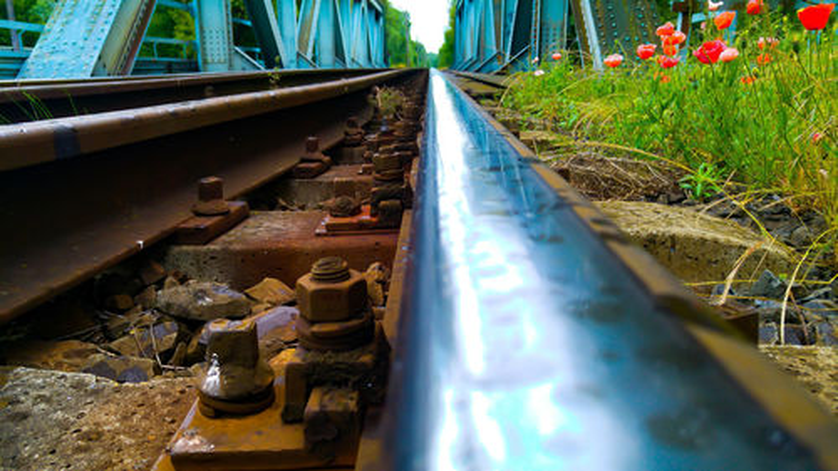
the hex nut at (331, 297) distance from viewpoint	465 mm.
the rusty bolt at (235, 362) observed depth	506 mm.
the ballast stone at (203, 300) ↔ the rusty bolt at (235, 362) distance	263 mm.
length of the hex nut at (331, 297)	39 mm.
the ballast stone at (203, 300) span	83 mm.
